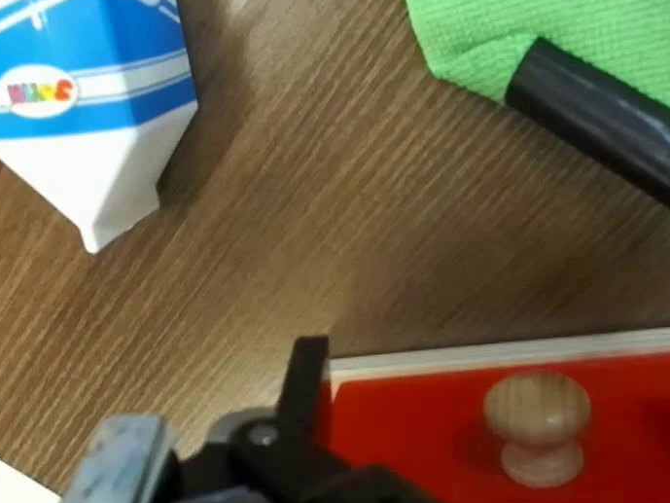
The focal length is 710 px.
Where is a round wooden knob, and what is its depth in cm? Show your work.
Pixel: (537, 405)
Edges: (537, 372), (537, 487)
Span in the image = 487 − 372 = 115 px
Actual span ≈ 2.8 cm
Depth = focal length × actual span ÷ span in the image = 710 × 2.8 ÷ 115 = 17.3 cm
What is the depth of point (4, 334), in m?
0.237
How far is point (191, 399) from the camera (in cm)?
24.0
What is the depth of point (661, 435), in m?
0.168
